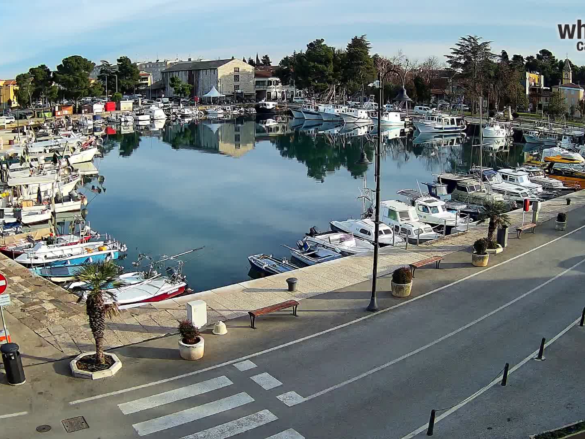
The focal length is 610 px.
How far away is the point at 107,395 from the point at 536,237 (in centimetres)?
2188

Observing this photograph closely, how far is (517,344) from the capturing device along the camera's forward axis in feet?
55.0

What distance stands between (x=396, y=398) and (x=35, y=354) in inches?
364

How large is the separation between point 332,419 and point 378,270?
36.6 ft

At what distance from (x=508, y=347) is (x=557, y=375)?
5.84 feet

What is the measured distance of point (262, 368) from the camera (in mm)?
15047

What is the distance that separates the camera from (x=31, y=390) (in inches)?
545

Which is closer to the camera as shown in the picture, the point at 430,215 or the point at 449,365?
the point at 449,365

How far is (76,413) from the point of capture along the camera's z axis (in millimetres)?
12871

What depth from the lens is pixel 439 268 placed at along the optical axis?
2365cm

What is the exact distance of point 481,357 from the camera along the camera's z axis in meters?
15.9

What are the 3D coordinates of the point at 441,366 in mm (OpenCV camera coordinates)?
(3731, 3673, 15397)

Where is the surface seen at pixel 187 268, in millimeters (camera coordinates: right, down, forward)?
(-5502, 2597, 31924)

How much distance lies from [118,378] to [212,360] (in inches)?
92.3

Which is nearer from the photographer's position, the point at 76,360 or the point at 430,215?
the point at 76,360

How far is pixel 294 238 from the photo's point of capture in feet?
124

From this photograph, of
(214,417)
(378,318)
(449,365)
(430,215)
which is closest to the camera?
(214,417)

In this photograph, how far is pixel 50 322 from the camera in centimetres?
1795

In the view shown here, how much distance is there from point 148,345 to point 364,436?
6854mm

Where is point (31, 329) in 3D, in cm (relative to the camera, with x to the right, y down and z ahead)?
(-755, 317, 1741)

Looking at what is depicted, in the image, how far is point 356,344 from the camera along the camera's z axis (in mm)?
16600

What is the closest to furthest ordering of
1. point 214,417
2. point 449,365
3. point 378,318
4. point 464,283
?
1. point 214,417
2. point 449,365
3. point 378,318
4. point 464,283
